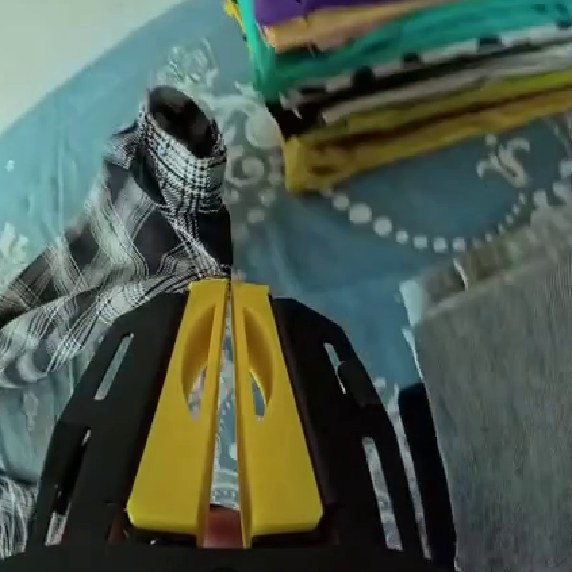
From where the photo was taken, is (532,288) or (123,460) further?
(532,288)

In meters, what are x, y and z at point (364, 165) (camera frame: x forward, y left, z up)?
(0.321, -0.070, 0.103)

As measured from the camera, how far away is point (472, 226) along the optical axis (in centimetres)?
28.8

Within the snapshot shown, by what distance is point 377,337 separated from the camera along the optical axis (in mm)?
292

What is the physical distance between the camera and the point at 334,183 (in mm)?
337

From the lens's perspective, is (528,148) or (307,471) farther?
(528,148)

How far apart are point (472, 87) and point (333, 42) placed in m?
0.133

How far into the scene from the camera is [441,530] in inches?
7.17

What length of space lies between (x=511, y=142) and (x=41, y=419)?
1.949 feet

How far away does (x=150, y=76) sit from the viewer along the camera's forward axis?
0.476m

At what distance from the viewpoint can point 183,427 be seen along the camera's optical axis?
0.235 ft

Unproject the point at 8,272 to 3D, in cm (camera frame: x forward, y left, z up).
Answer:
(49.4, 43.4, 2.5)

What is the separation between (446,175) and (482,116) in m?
0.063

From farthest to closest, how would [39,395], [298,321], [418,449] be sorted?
[39,395] > [418,449] > [298,321]

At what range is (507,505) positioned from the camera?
0.115m

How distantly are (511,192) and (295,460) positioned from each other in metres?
0.301

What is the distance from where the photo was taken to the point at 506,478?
0.388 feet

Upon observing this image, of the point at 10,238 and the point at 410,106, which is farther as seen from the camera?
the point at 10,238

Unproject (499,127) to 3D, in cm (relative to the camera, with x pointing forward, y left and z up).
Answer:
(29.3, -19.0, 13.5)

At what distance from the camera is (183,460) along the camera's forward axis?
0.215ft

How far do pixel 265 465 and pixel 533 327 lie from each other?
116mm

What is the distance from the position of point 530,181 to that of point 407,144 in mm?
109

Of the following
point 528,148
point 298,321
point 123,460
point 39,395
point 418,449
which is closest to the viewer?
point 123,460
